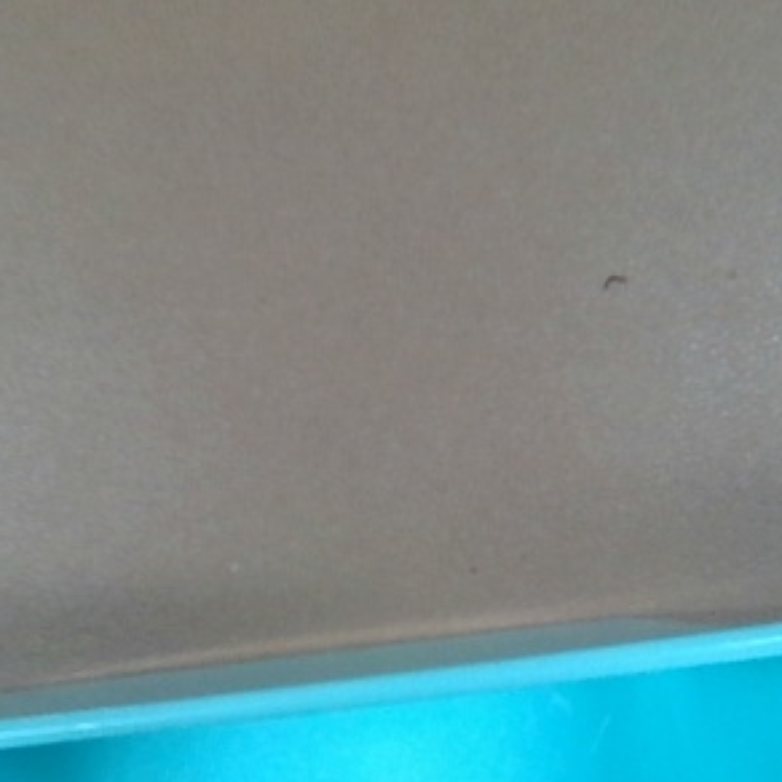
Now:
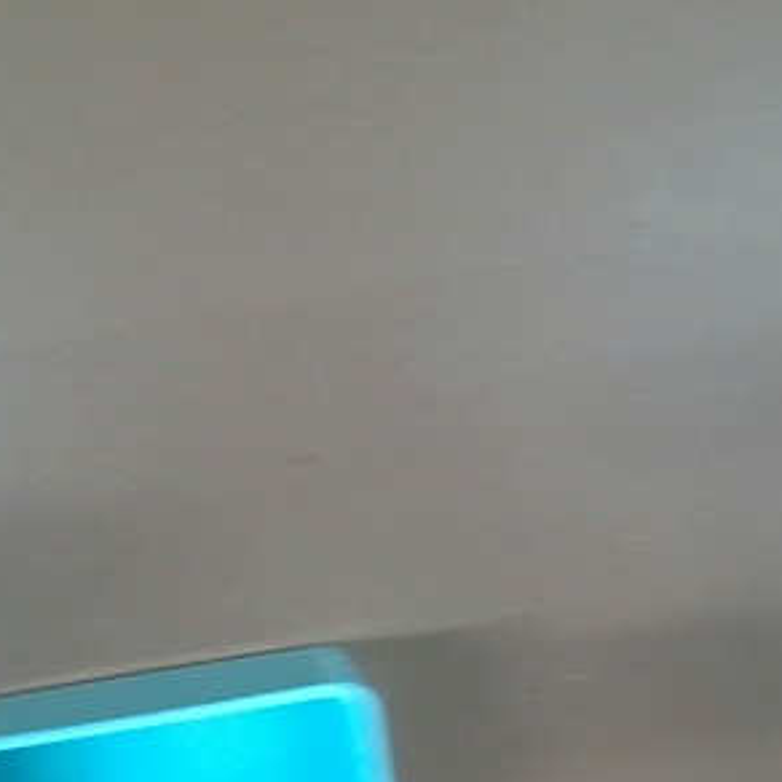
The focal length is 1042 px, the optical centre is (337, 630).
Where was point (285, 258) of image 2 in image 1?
out of view
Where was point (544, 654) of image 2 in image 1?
out of view
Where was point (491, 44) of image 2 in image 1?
out of view
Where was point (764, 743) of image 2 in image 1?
out of view
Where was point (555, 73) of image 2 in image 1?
out of view
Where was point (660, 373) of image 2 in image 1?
out of view
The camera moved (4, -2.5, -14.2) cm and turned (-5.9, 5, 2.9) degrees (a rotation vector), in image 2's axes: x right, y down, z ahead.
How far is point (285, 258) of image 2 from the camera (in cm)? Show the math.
In image 1: out of view, so can't triangulate
Estimated depth ≈ 29.8 cm
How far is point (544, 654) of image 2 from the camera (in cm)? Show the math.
In image 1: out of view, so can't triangulate
Estimated depth ≈ 32.7 cm
